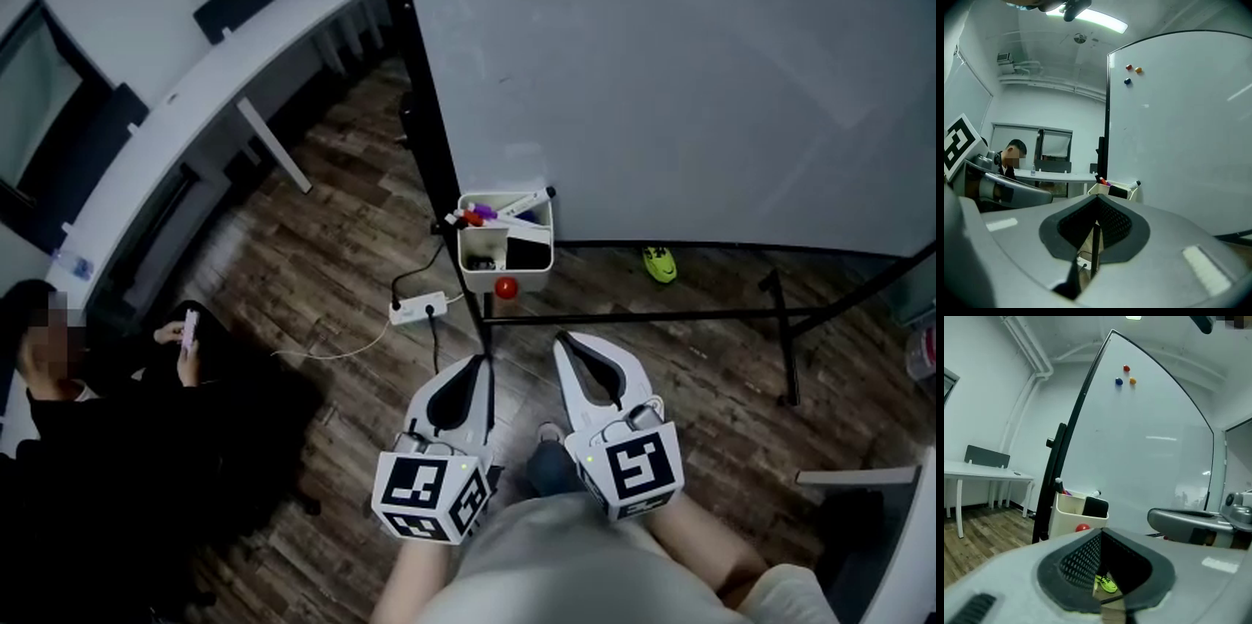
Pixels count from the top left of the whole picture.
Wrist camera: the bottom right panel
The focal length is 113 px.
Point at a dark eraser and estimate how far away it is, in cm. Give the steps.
Position in the image: (1096, 507)
Opposite edges: (1084, 505), (1108, 509)
Size in the image = sqrt((1108 - 1084)^2 + (509 - 505)^2) = 24 px
Actual size: about 5.5 cm
Depth = focal length * actual size / size in the image = 113 * 5.5 / 24 = 25.9 cm
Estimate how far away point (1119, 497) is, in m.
0.36
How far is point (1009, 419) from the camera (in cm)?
160.8
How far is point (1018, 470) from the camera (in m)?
1.91
